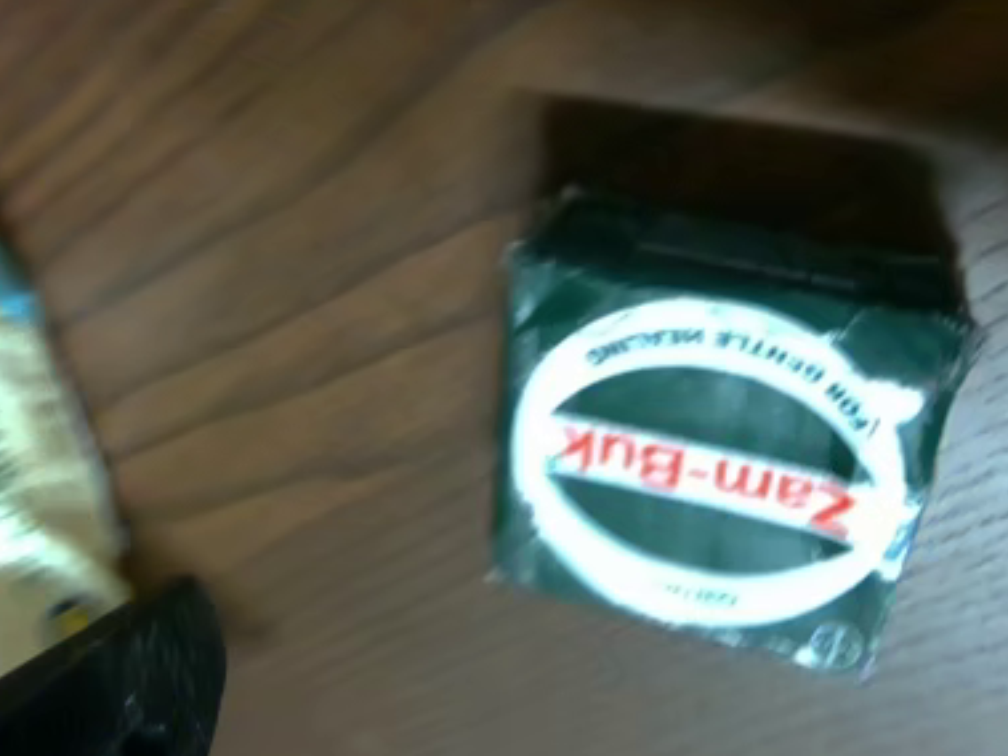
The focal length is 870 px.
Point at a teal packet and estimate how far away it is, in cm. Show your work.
Pixel: (738, 358)
Edges: (505, 360), (933, 480)
Apparent size = sqrt((933 - 505)^2 + (480 - 360)^2) = 445 px
Physical size: about 6.0 cm
Distance from the camera = focal length * physical size / apparent size = 870 * 6.0 / 445 = 11.7 cm
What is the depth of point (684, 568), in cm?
12.5
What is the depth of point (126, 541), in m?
0.192
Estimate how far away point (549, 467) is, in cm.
12.4
